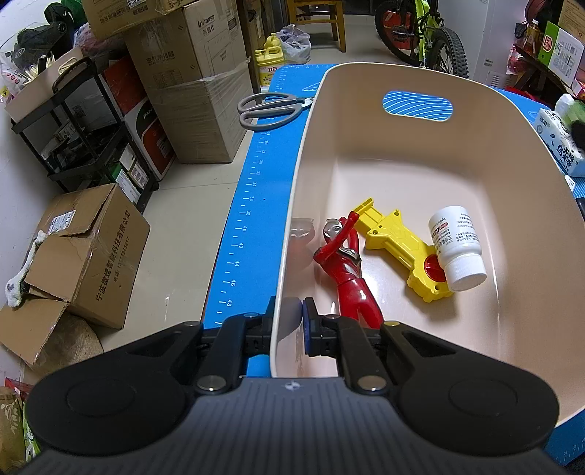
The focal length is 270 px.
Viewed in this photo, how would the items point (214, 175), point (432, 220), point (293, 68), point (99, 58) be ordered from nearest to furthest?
point (432, 220), point (293, 68), point (99, 58), point (214, 175)

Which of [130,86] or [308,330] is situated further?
[130,86]

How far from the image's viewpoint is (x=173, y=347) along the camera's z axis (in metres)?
0.070

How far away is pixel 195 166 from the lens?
1.012 metres

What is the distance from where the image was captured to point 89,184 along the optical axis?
716mm

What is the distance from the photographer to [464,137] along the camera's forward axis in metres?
0.252

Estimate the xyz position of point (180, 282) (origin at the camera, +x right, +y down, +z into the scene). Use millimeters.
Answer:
(-335, 127, 742)

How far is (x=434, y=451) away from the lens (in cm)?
3.3

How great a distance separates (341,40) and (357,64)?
1765 millimetres

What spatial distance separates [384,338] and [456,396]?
0.040 metres

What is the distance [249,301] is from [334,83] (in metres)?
0.212

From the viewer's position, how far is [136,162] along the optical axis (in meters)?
0.849

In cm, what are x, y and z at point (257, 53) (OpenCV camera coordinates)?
(-18.6, -92.4, 111.8)

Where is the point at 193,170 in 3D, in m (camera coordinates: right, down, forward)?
(-0.399, -0.271, 0.999)

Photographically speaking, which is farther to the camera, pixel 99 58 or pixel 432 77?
pixel 99 58

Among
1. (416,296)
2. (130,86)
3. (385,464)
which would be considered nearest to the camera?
(385,464)

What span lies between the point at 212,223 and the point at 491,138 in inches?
30.96

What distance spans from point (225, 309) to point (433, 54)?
1.107m

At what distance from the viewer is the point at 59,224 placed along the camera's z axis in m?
0.620

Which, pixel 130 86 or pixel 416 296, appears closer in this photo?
pixel 416 296

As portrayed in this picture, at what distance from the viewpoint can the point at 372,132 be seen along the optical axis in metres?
0.282

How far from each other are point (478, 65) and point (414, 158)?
1374mm

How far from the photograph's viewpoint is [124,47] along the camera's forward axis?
597 millimetres
